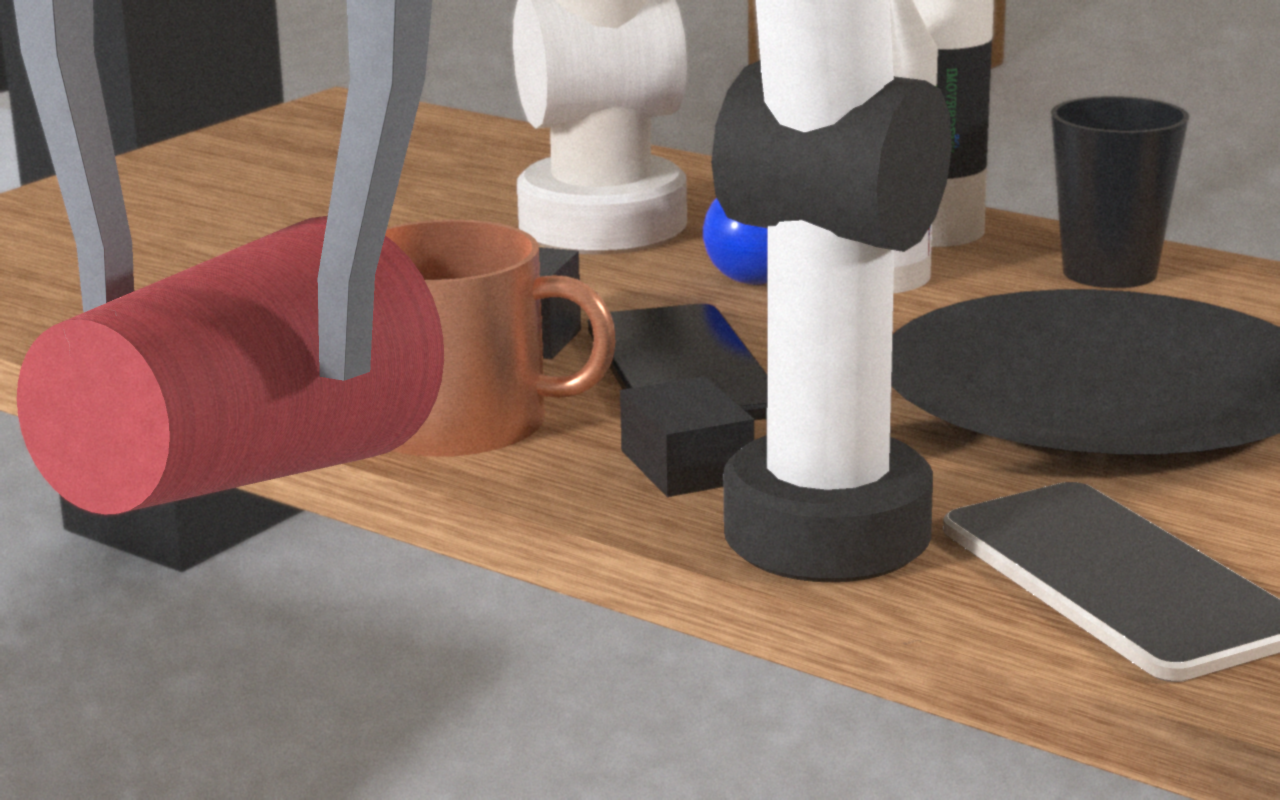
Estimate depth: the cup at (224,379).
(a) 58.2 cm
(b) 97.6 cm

a

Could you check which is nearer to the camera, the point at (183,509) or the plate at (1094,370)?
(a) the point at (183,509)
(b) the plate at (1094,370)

b

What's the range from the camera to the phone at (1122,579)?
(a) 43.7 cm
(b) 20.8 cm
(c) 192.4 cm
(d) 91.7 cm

d

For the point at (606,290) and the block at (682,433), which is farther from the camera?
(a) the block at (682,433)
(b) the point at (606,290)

b

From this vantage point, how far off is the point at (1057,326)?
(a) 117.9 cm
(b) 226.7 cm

a

